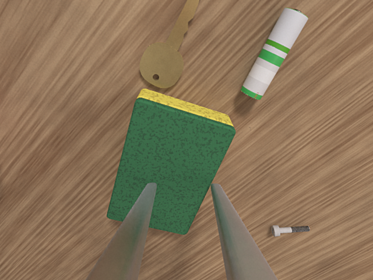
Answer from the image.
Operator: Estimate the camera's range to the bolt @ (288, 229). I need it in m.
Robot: The bolt @ (288, 229) sits about 0.211 m away.
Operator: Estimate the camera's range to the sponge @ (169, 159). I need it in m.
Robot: The sponge @ (169, 159) sits about 0.150 m away.
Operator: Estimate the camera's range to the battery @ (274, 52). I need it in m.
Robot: The battery @ (274, 52) sits about 0.132 m away.
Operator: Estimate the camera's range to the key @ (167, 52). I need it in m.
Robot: The key @ (167, 52) sits about 0.141 m away.
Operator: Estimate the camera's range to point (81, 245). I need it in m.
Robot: Point (81, 245) sits about 0.223 m away.
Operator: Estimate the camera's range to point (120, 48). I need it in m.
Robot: Point (120, 48) sits about 0.142 m away.
